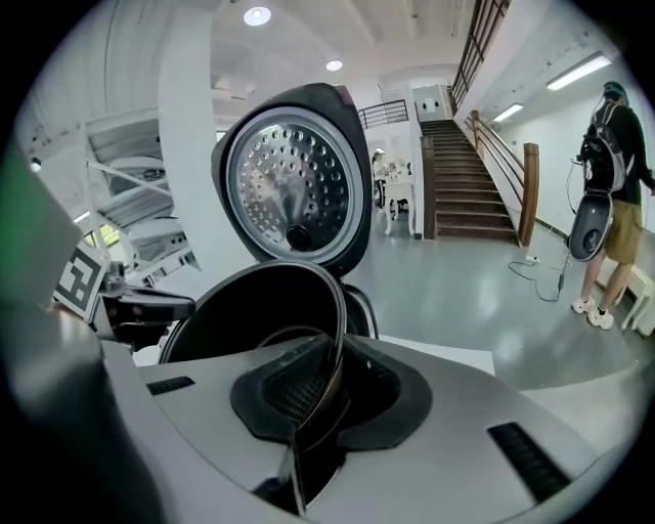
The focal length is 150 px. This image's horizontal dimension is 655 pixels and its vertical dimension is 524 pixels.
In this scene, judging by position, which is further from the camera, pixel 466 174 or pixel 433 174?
pixel 466 174

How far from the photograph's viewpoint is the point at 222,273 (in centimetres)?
68.3

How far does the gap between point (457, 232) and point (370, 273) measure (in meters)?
1.42

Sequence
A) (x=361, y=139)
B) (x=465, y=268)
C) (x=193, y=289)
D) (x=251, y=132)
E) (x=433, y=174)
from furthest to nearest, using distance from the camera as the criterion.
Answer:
1. (x=433, y=174)
2. (x=465, y=268)
3. (x=193, y=289)
4. (x=251, y=132)
5. (x=361, y=139)

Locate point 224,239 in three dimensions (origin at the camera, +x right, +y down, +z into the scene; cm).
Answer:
(-55.3, -10.5, 67.8)

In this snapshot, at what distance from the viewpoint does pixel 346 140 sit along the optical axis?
0.453 feet

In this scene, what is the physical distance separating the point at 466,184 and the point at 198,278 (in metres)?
3.95

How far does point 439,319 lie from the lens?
0.94m

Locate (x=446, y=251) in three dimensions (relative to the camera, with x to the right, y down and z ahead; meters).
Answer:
(1.349, -0.115, 1.623)

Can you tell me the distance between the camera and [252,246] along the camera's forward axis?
0.27m

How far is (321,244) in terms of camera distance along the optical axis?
9.27 inches

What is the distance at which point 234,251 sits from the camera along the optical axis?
0.73 m

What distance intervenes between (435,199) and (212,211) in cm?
218.4

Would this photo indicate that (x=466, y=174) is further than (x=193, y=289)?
Yes

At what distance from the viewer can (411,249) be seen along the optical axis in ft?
6.04

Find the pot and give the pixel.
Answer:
(257,318)

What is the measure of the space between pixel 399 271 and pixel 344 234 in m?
1.47

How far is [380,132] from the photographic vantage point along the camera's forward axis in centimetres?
395.2
